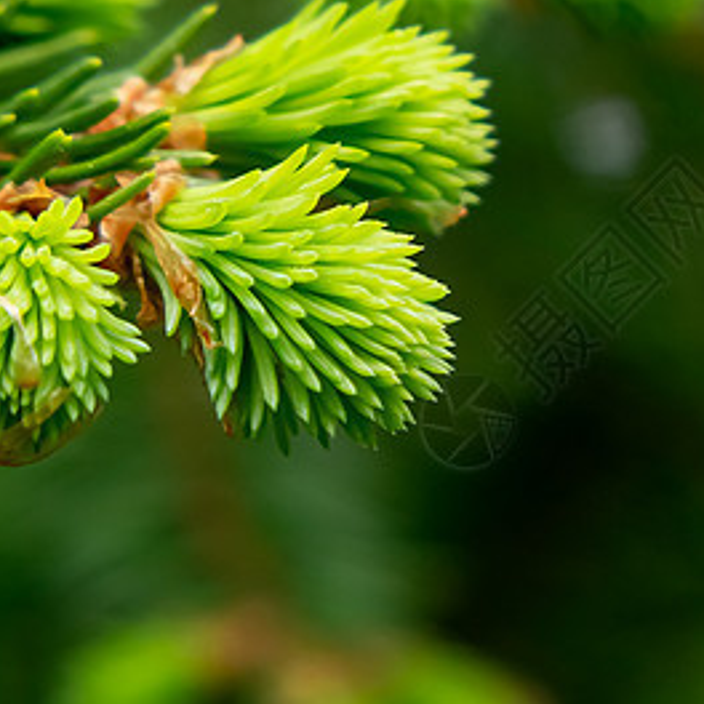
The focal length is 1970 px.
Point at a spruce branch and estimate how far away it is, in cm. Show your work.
Location: (297, 302)
Opposite edges: (174, 198), (430, 398)
Apparent span = √((430 - 174)² + (398 - 198)²) = 325 px
Real span ≈ 2.9 cm
Distance from the camera = focal length · real span / apparent span = 1970 · 2.9 / 325 = 17.6 cm
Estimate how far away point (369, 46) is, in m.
0.187
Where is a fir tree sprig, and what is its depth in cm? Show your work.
Location: (350, 105)
Opposite edges: (198, 81), (492, 129)
Apparent span = √((492 - 198)² + (129 - 81)²) = 298 px
Real span ≈ 2.9 cm
Distance from the camera = focal length · real span / apparent span = 1970 · 2.9 / 298 = 19.2 cm
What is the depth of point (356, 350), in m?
0.180
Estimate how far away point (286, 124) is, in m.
0.188
